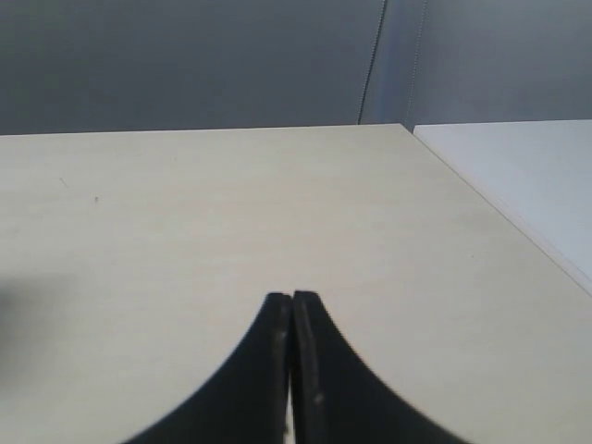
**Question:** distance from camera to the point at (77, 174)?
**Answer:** I'd estimate 0.541 m.

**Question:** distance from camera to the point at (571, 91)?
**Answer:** I'd estimate 0.840 m.

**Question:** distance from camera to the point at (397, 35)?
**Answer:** I'd estimate 0.888 m.

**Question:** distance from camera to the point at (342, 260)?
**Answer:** I'd estimate 0.438 m.

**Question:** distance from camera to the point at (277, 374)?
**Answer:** I'd estimate 0.079 m.

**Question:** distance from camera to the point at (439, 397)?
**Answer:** I'd estimate 0.319 m.

